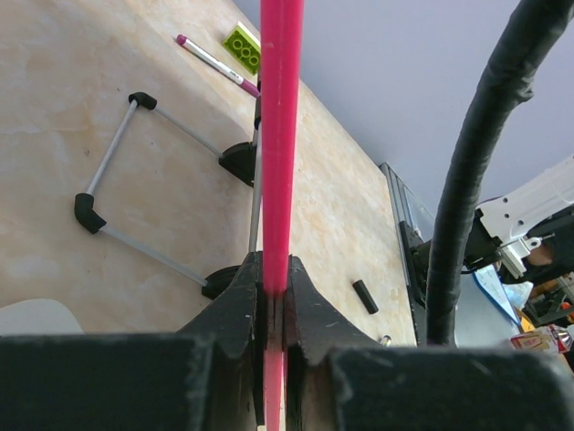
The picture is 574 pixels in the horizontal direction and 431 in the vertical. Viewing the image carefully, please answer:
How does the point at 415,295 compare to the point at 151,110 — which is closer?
the point at 151,110

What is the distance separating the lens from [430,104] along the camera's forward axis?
84.0 cm

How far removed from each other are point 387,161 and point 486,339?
16.80 inches

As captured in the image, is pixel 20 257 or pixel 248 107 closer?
pixel 20 257

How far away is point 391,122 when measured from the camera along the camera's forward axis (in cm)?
87.1

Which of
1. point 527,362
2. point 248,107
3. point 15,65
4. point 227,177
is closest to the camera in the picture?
point 527,362

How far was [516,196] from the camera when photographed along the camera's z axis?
0.553m

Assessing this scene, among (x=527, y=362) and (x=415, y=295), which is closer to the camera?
(x=527, y=362)

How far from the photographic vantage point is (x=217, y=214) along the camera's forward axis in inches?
13.51

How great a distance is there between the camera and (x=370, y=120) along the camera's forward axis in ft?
2.862

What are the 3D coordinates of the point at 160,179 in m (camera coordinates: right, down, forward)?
(-0.100, -0.028, 0.308)

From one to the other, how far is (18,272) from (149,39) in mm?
303

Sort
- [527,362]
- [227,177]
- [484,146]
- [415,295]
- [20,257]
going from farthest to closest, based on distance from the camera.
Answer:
[415,295] > [227,177] > [20,257] > [484,146] > [527,362]

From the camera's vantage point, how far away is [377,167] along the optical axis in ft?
2.803

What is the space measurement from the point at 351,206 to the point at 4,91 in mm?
464

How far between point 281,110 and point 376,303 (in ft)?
1.492

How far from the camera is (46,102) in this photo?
26.0 centimetres

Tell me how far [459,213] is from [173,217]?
0.241 meters

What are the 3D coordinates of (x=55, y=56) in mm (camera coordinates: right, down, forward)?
(-175, -120, 289)

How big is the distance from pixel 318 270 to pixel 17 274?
0.953 ft

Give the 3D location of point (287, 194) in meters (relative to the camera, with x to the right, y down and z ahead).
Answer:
(0.000, -0.005, 0.086)

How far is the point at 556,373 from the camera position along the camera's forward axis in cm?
3.4

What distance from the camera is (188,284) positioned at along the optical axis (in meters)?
0.274
